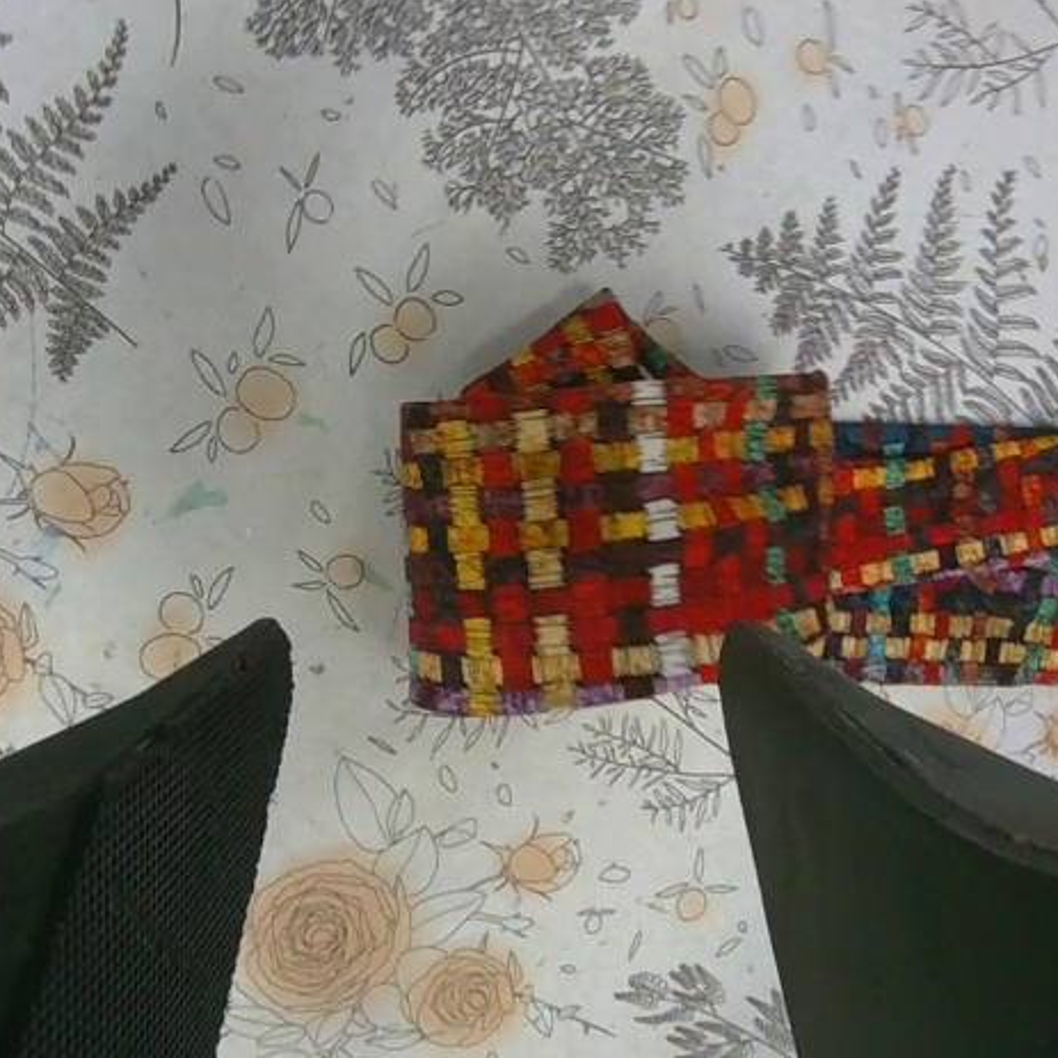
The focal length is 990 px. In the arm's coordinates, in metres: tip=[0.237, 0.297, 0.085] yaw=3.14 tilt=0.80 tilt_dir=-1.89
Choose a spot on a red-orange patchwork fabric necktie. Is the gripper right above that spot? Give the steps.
Red-orange patchwork fabric necktie: at (647, 503)
Where the gripper would land: (444, 591)
Offset right in the image ~ 0.035 m
Offset up in the image ~ 0.017 m
Image right, in the arm's axes = (cos(yaw), sin(yaw)) = (cos(3.14), sin(3.14)) = (-1.000, 0.002)
Image up, in the arm's axes = (-sin(yaw), cos(yaw)) = (-0.002, -1.000)
Move = offset right * image right + offset up * image up = 0.035 * (-1.000, 0.002) + 0.017 * (-0.002, -1.000) = (-0.035, -0.017) m
Goal = tip + move = (0.237, 0.297) + (-0.035, -0.017) = (0.202, 0.280) m
Distance to move = sqrt((-0.035)**2 + (-0.017)**2) = 0.039 m
Lined up (within 0.02 m)? 0.039 >= 0.02, so no
